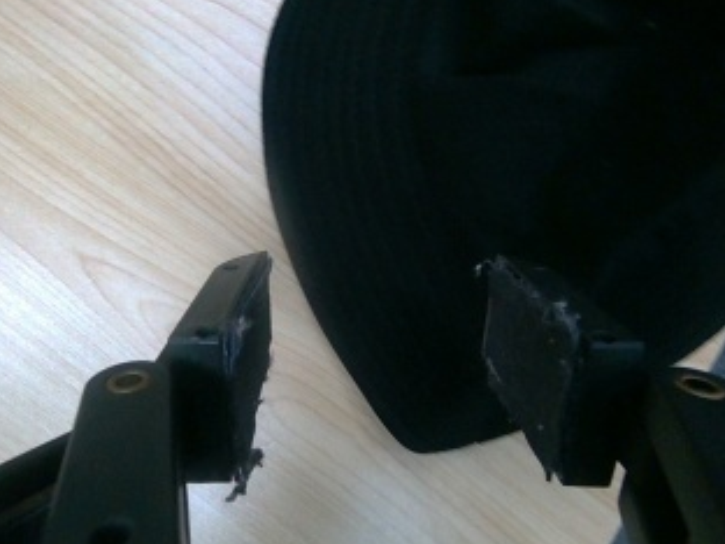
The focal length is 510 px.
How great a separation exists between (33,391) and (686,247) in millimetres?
276

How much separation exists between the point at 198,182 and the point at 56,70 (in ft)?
0.266

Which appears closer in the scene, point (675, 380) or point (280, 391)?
point (675, 380)

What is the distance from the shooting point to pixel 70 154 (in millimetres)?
208

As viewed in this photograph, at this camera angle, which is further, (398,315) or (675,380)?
(398,315)

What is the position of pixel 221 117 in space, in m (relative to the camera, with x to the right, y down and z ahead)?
(-0.062, -0.068, 0.219)

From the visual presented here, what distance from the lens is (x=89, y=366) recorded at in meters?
0.198

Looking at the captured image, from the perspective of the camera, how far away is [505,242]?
0.693 feet

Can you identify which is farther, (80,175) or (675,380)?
(80,175)

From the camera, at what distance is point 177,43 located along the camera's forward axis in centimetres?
22.1

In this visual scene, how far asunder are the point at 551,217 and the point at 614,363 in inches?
6.05

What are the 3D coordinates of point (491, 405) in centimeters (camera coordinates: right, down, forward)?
(5.0, 5.3, 20.2)

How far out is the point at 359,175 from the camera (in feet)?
0.690

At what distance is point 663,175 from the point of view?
22.2 cm

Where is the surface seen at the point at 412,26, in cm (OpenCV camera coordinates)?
(2.1, -10.3, 21.4)

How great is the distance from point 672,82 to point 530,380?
20.3 cm

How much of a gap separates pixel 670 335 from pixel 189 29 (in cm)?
24.8

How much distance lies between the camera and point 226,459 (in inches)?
3.00

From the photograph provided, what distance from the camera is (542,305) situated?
0.281ft

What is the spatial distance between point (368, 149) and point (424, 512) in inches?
5.90

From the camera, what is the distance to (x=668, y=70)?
0.229 m
